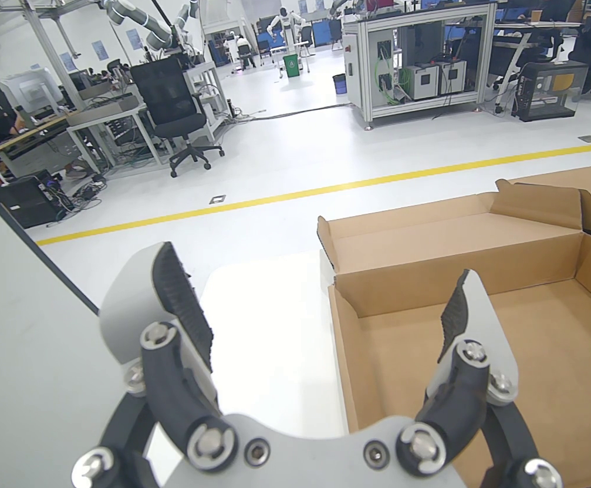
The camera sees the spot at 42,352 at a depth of 45.1cm.
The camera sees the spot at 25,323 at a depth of 43.7cm.
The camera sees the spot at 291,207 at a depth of 204.7cm.
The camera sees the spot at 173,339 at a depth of 7.9cm.
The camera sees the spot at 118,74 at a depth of 359.5cm.
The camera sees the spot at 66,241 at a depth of 246.9cm.
